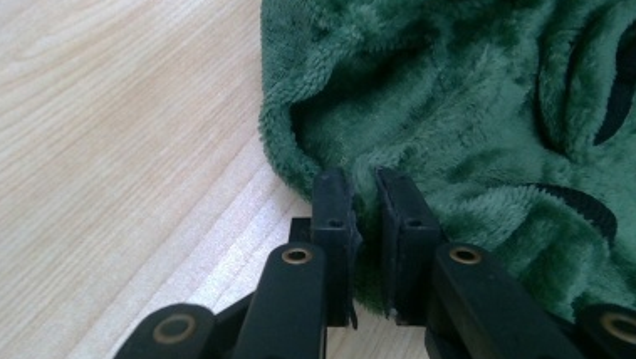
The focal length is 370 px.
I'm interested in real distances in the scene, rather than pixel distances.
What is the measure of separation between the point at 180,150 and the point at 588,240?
0.458 feet

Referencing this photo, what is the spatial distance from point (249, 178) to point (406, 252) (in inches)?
3.44

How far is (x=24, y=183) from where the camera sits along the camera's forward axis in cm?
14.1

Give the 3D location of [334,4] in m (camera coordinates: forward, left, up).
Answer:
(0.101, -0.005, 0.049)

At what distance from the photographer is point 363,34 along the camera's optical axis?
0.326 feet

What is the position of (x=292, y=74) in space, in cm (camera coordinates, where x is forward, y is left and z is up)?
(9.8, 0.7, 2.8)

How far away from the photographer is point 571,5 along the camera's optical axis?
0.127 meters

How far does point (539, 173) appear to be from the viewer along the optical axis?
0.117 metres

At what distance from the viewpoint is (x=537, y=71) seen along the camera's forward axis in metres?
0.135

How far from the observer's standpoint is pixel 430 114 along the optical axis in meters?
0.110

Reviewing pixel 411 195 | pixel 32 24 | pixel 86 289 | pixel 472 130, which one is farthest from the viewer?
pixel 32 24

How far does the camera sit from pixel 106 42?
6.37 inches

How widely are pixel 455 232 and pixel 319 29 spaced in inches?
2.56

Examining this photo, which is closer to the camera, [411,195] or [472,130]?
[411,195]

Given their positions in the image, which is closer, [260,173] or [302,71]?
[302,71]

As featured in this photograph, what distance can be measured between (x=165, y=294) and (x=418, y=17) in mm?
127

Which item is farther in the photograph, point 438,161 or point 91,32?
point 91,32

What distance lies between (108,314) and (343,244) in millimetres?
102

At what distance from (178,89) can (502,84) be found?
0.126 m

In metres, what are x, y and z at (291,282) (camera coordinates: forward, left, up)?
(0.063, 0.005, -0.018)

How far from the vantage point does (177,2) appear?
17.1cm

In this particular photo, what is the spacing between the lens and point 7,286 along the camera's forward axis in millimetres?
130

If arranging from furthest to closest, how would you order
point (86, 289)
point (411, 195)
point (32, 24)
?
point (32, 24), point (86, 289), point (411, 195)
